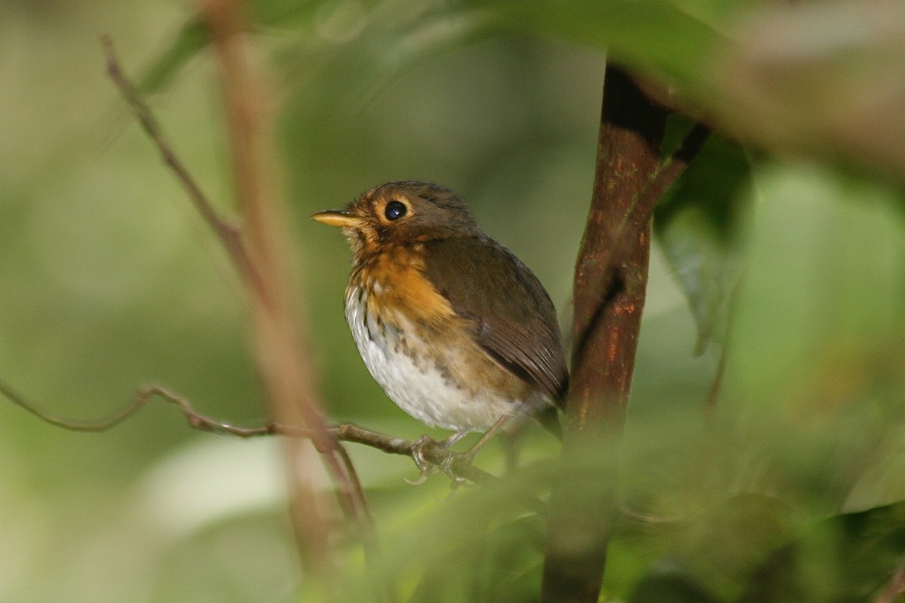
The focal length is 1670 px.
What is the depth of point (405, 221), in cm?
62.7
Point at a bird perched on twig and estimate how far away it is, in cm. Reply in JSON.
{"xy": [449, 313], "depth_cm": 56.0}
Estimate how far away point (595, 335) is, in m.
0.35
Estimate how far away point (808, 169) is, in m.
0.24
